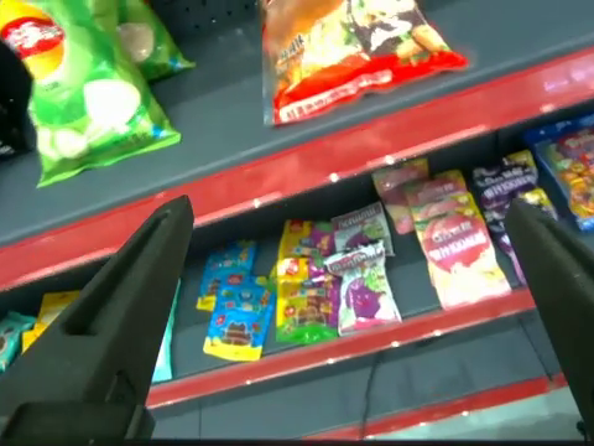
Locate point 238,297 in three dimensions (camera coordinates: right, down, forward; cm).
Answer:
(-10.6, 13.7, 75.0)

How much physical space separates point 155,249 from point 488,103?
1.055ft

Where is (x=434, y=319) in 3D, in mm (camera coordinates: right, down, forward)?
(223, 156, 649)

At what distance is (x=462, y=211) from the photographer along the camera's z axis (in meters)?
0.692

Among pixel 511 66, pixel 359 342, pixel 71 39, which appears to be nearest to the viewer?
pixel 511 66

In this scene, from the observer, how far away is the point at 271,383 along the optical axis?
3.384ft

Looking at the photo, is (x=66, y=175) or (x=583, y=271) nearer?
(x=583, y=271)

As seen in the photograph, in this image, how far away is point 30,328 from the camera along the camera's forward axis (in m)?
0.863

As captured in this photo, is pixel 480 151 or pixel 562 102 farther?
pixel 480 151

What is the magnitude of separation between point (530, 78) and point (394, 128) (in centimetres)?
11.6

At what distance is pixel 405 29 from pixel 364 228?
46.6 cm

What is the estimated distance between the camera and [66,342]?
2.99 inches

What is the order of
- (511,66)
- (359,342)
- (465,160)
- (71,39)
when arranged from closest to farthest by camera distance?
(511,66)
(71,39)
(359,342)
(465,160)

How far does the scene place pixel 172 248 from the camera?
108mm

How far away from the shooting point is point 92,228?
40.1 centimetres

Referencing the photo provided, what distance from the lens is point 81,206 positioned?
0.405 metres

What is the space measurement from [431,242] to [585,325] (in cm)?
61.5

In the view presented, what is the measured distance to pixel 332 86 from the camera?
1.179 feet

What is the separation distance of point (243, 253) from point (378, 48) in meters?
0.540

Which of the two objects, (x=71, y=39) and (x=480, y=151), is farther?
(x=480, y=151)

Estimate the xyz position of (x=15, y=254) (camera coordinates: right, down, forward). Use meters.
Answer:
(-0.276, 0.031, 0.416)

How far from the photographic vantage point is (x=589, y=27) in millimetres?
327

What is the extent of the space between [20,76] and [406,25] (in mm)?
506
